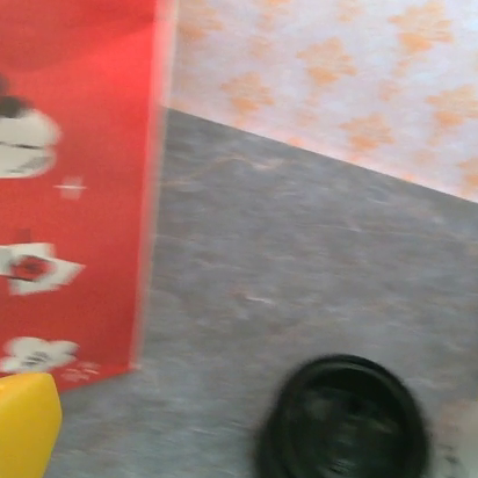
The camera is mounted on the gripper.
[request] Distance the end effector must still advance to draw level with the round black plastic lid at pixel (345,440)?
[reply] Roughly 4.7 inches
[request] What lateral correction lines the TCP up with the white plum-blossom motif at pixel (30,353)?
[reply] 5.0 inches to the left
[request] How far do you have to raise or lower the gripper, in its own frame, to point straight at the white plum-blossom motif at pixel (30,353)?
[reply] 3.5 inches down
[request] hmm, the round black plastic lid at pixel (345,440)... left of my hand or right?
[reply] Right
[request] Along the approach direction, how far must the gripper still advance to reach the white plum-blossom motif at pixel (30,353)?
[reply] Roughly 4.4 inches
